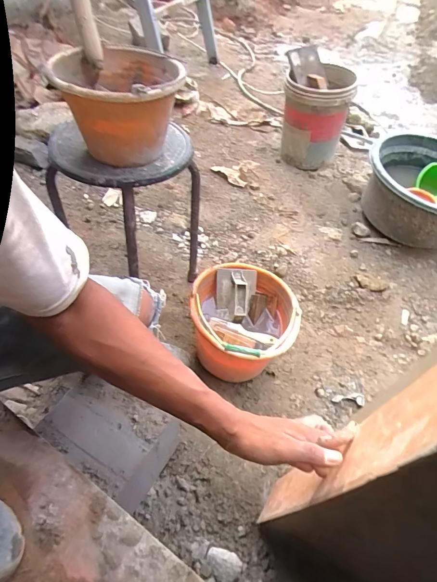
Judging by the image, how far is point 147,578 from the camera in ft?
1.556

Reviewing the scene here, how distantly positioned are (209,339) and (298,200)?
97.8 centimetres

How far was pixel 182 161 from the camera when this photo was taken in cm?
78.4

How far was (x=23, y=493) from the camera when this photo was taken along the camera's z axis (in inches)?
20.72

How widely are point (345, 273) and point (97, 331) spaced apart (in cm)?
109.1

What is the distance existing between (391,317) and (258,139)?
1.170 m

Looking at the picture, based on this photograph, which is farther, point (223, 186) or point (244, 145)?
point (244, 145)

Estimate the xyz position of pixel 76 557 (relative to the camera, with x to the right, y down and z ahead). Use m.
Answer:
(-0.192, 0.360, 0.485)

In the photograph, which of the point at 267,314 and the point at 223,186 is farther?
the point at 223,186

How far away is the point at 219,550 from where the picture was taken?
746mm

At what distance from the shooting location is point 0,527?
1.531 feet

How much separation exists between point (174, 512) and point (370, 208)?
124.7 cm

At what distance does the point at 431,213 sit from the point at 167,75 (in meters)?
0.996

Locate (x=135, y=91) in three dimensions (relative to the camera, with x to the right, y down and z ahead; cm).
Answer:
(-13.9, -33.6, 60.2)

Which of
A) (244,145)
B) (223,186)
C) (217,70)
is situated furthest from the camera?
(217,70)

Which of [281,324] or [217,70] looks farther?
[217,70]

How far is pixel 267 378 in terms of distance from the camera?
3.320 ft

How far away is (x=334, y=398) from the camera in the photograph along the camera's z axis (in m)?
1.000

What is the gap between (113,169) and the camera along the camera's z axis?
2.403 ft

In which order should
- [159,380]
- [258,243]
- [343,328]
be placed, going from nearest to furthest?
[159,380]
[343,328]
[258,243]

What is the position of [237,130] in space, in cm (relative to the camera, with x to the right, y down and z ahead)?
(9.8, -84.6, 188.9)

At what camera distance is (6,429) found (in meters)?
0.579

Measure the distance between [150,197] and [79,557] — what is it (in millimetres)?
1214
